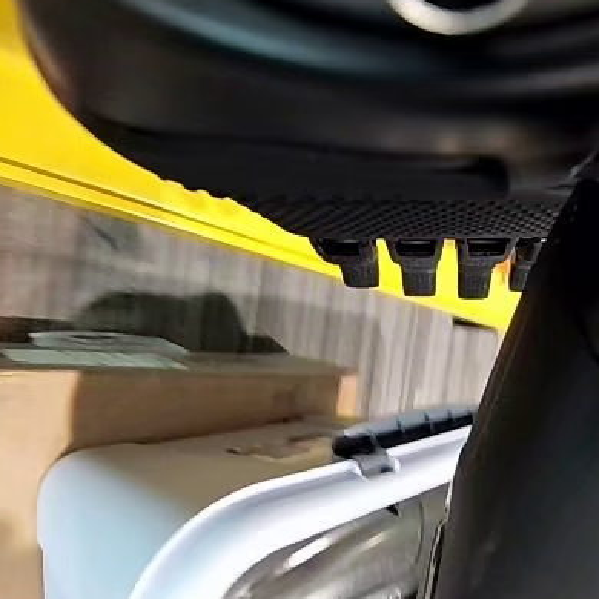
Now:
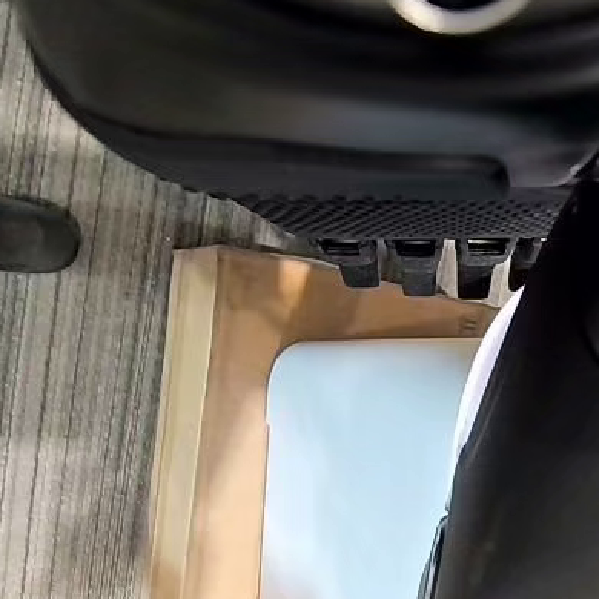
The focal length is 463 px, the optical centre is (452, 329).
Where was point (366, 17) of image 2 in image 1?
on the gripper
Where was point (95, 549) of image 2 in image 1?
out of view
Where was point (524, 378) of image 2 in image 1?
on the gripper
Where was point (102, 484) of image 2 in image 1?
out of view
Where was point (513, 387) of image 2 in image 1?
on the gripper
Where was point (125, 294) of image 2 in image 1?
out of view
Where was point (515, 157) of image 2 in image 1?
on the gripper
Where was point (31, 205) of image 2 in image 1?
out of view
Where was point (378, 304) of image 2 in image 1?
[170, 397]
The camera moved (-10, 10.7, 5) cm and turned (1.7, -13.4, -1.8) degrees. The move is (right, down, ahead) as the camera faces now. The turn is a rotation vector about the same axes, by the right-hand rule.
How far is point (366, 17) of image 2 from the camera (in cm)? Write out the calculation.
Match in image 1: it moves with the camera, so can't triangulate
Depth ≈ 4.8 cm
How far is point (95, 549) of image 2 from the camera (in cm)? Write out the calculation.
Match in image 1: out of view, so can't triangulate
Depth ≈ 48.9 cm
